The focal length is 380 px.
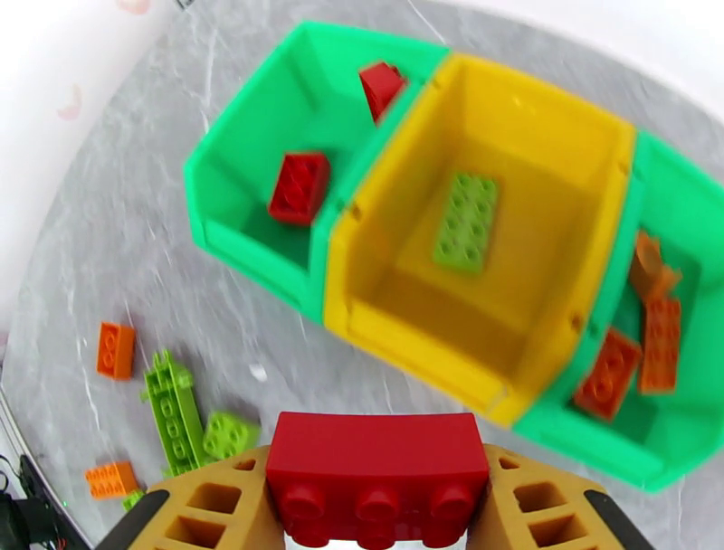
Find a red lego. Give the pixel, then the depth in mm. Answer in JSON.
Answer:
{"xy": [375, 471], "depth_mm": 66}

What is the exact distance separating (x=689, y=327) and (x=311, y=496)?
0.892 ft

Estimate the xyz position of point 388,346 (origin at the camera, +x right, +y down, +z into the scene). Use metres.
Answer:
(0.009, 0.037, 0.201)

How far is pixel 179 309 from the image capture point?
11.07 inches

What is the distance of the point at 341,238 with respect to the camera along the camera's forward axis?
17.7cm

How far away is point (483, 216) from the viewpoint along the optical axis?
0.760 feet

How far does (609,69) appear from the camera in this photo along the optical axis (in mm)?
256

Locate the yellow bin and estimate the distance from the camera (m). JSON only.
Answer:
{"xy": [415, 348], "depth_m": 0.193}

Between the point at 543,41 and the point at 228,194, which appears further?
the point at 543,41

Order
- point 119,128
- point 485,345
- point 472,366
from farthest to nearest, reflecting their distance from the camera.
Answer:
point 119,128, point 485,345, point 472,366

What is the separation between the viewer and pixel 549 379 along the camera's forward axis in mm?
153

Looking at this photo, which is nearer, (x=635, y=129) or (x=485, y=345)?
(x=635, y=129)

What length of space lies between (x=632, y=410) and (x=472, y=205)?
177mm

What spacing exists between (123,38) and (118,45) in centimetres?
1.5

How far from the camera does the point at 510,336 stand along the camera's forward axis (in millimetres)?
222

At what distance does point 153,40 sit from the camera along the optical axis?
46.5 centimetres

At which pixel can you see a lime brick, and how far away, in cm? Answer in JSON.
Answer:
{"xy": [464, 222], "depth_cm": 23.4}

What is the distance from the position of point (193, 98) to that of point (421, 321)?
33.5 cm

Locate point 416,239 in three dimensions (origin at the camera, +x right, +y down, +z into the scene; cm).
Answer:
(3.0, -2.5, 24.8)

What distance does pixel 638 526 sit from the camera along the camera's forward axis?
168 millimetres
